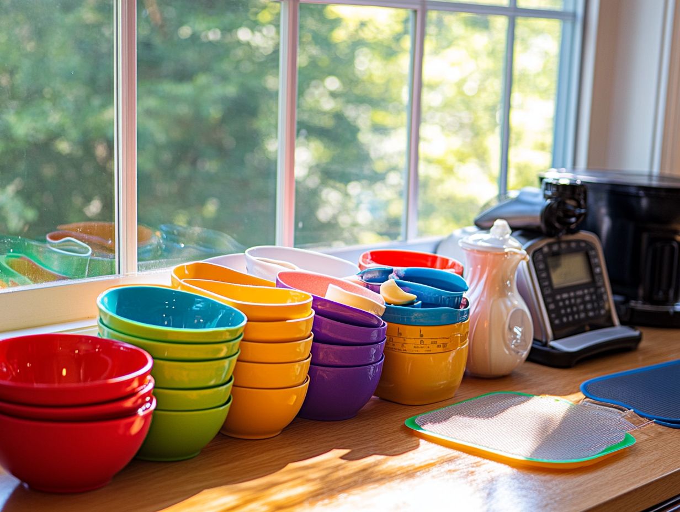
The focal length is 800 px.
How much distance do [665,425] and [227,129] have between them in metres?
0.94

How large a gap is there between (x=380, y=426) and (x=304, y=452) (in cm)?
14

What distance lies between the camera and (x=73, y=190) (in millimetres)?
1261

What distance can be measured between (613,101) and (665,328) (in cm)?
69

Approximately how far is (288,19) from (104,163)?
1.49 feet

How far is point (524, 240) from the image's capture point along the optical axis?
1.51 meters

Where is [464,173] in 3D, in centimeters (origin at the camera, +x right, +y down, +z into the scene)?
(30, -20, 194)

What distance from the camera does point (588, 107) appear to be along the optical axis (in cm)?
210

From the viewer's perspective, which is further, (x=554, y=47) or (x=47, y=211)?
(x=554, y=47)

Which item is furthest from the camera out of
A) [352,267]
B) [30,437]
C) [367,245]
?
[367,245]

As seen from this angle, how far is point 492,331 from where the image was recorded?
1.30 metres

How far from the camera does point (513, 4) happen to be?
1.95 meters

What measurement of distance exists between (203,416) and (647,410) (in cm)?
69

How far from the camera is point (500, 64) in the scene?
1.97 metres

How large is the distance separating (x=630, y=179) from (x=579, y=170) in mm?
190

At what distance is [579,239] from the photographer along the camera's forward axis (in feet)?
5.17

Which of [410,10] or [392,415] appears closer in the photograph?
[392,415]

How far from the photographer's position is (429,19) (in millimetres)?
1778

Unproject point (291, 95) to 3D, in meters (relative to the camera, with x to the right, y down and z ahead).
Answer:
(-0.09, -0.30, 1.52)

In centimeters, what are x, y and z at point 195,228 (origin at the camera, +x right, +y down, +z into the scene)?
(-27, -5, 147)

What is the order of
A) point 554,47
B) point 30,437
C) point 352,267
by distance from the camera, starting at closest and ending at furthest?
point 30,437, point 352,267, point 554,47

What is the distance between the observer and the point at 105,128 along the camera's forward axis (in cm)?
129
